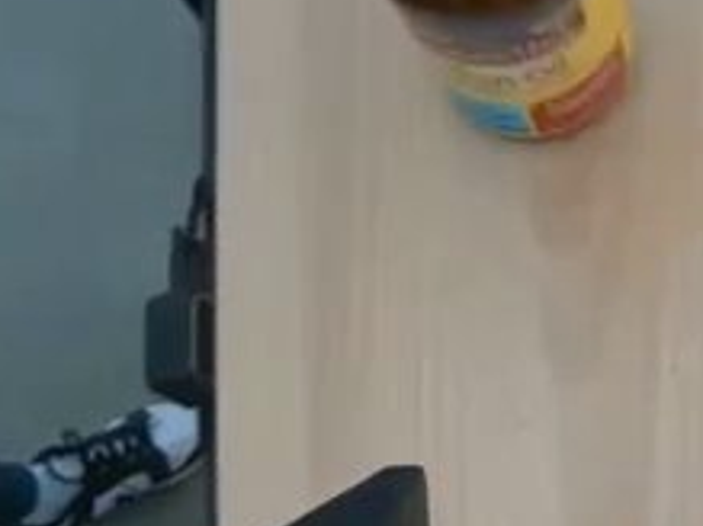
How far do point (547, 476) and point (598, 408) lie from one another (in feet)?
0.090

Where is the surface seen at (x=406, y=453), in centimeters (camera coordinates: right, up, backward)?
(1.9, -6.3, -34.6)

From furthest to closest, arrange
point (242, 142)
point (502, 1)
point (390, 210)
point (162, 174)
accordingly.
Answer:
1. point (162, 174)
2. point (242, 142)
3. point (390, 210)
4. point (502, 1)

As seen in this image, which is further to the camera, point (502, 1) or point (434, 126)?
point (434, 126)

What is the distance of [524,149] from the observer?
375mm

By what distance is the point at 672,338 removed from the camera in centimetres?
33.0

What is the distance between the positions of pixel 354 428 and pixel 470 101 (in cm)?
11.6

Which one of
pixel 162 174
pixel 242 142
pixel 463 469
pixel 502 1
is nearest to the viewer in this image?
pixel 502 1

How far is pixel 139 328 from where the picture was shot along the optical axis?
156.3cm

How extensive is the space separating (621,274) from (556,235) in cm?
2.7

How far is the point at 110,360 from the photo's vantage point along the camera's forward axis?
61.29 inches

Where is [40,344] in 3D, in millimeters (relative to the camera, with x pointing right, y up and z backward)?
(-425, -120, -1605)

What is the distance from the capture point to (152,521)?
143.4cm

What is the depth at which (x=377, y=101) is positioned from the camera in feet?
1.325

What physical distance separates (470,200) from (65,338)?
51.26 inches

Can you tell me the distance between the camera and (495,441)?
0.337 meters

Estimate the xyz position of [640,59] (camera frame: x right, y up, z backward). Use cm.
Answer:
(10.6, 7.5, -37.3)

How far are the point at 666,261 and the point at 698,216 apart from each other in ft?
0.065

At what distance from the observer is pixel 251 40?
0.432 meters

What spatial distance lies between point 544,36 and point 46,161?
4.992 ft

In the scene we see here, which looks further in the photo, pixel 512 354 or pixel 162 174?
pixel 162 174

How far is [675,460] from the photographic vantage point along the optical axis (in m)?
0.314

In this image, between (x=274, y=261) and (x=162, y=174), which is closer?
(x=274, y=261)
